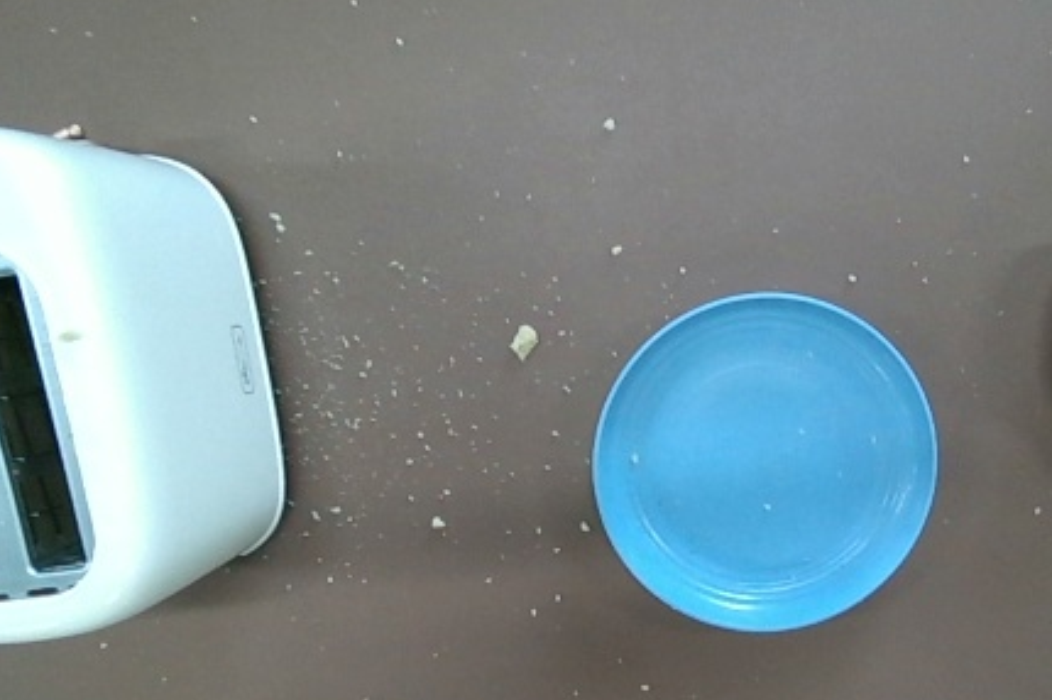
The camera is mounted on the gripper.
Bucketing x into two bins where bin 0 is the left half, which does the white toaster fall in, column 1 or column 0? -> column 0
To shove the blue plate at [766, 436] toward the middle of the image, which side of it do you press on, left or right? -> right
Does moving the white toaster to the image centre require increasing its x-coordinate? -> yes
